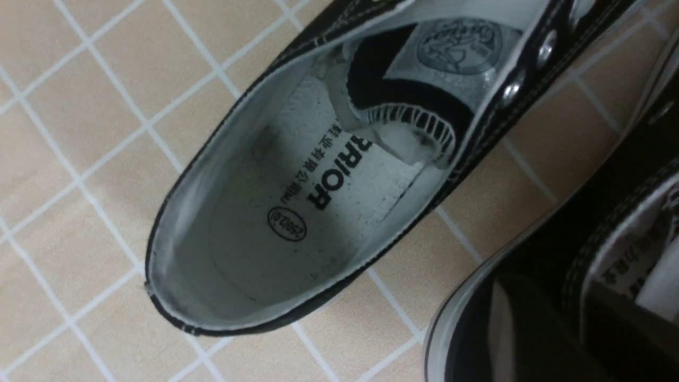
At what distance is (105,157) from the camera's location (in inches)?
9.26

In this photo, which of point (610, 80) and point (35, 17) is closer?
point (610, 80)

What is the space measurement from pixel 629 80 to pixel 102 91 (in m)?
0.244

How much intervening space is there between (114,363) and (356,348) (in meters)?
0.113

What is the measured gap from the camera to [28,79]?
0.794 feet

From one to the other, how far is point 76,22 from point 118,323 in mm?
150

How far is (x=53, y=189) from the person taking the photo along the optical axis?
0.775 ft

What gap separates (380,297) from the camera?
0.214 m

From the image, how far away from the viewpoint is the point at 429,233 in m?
0.213

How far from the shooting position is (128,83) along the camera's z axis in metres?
0.237

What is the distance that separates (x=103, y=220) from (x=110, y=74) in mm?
72

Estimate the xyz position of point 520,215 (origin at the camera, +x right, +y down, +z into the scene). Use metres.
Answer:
(0.075, 0.007, 0.211)

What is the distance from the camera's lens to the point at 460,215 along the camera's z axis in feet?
0.699

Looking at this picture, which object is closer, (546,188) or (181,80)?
(546,188)

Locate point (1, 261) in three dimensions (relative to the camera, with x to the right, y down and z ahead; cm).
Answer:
(-16.9, 3.0, 23.4)

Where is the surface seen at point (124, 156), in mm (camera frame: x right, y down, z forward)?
(-109, -21, 234)

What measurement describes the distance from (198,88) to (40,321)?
0.134 metres

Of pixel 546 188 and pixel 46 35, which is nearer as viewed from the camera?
pixel 546 188

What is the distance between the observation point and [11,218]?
0.236 m

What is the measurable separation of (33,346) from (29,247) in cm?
4.7

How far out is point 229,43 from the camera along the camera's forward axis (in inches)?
9.16
